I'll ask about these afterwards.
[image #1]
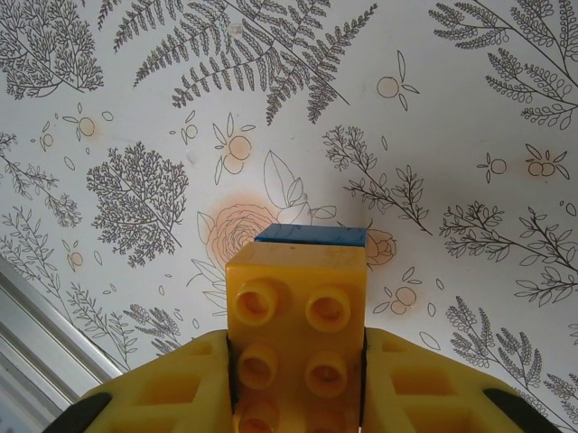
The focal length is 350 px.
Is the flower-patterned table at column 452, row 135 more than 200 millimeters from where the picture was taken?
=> no
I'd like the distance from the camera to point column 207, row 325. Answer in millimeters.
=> about 181 millimeters
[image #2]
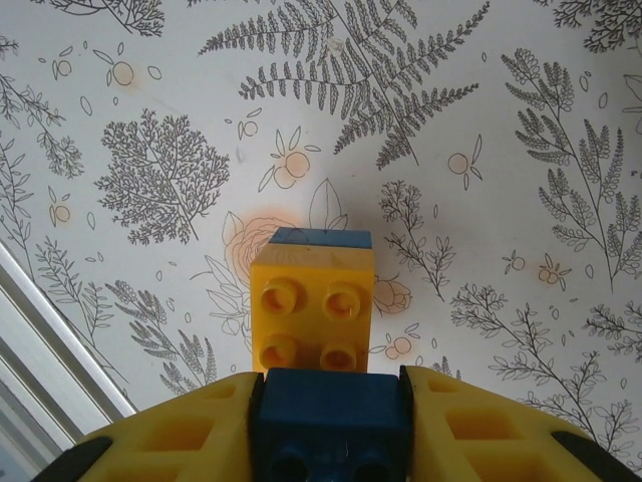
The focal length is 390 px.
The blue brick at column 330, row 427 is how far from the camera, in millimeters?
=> about 76 millimeters
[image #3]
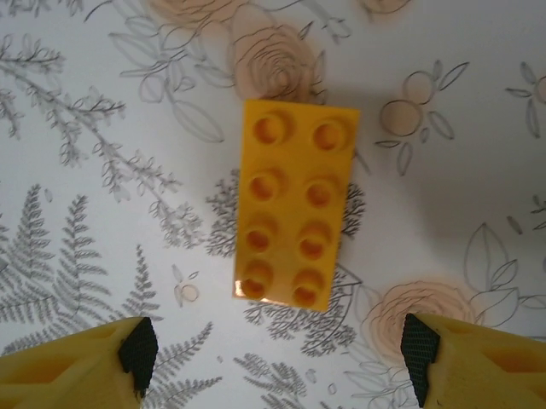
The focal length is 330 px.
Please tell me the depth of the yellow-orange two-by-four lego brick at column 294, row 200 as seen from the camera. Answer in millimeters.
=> about 96 millimeters
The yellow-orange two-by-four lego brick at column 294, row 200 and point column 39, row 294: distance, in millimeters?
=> about 129 millimeters
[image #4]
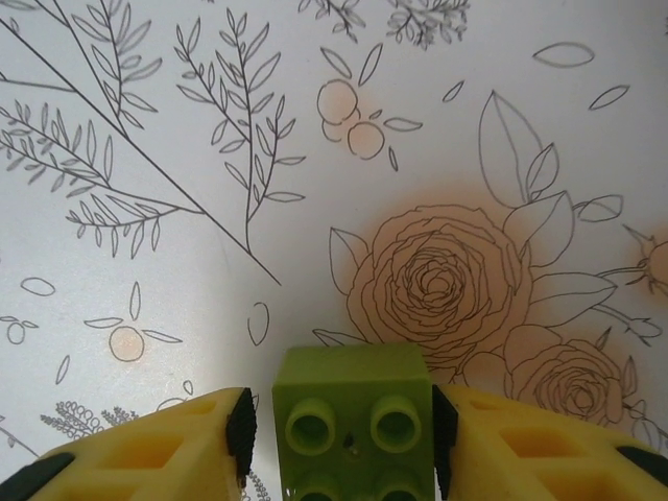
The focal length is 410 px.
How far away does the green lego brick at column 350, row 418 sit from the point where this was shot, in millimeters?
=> about 79 millimeters
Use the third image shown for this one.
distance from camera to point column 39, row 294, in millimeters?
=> about 147 millimeters
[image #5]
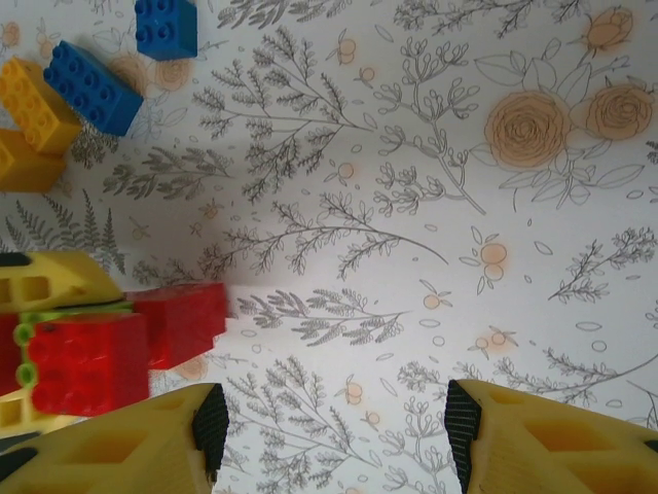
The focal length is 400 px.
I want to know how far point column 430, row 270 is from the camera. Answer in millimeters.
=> about 225 millimeters
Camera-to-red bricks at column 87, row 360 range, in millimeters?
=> about 133 millimeters
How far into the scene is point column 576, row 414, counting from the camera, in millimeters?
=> about 71 millimeters
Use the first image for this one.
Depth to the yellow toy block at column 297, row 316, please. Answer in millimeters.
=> about 79 millimeters
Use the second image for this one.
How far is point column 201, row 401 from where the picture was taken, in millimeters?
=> about 76 millimeters
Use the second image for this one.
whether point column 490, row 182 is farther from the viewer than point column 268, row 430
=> yes
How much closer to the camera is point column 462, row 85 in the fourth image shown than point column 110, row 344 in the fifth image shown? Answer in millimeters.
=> 43 millimeters
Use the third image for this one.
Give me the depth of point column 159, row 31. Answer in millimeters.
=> about 107 millimeters
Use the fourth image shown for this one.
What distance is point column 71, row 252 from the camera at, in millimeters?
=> about 98 millimeters
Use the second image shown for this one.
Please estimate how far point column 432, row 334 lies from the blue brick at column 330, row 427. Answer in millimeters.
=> about 119 millimeters
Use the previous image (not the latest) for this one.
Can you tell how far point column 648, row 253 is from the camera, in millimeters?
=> about 93 millimeters
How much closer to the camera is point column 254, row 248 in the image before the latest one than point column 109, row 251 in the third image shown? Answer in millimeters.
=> 39 millimeters
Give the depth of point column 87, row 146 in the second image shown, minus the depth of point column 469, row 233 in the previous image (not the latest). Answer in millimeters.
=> 79 millimeters
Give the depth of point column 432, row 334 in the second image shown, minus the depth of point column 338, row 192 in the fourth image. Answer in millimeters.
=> 91 millimeters
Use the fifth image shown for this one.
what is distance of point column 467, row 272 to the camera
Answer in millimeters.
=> about 219 millimeters
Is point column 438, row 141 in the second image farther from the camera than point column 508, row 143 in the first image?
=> yes
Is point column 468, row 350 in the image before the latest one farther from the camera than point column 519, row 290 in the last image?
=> no
